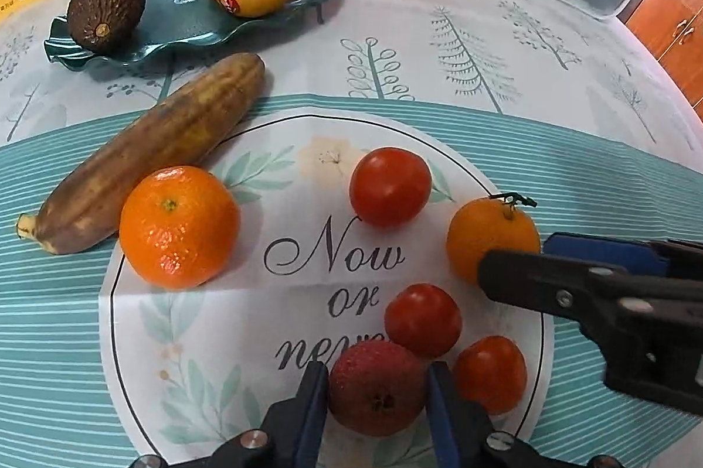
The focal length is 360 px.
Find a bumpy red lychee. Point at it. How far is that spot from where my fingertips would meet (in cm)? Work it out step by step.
Where the fingertips would meet: pixel (370, 375), depth ≈ 13.1 cm
Bumpy red lychee: pixel (376, 394), depth ≈ 10.6 cm
Ahead = object depth − fingertip depth = 10.6 − 13.1 = -2.5 cm
Right of the fingertips ≈ 0.2 cm
Down from the fingertips ≈ 0.0 cm
Distance = √(ahead² + right² + down²) = √((-2.5)² + 0.2² + 0.0²) = 2.5 cm
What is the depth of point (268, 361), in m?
0.13
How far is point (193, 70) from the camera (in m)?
0.17
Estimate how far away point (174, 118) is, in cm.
12.1
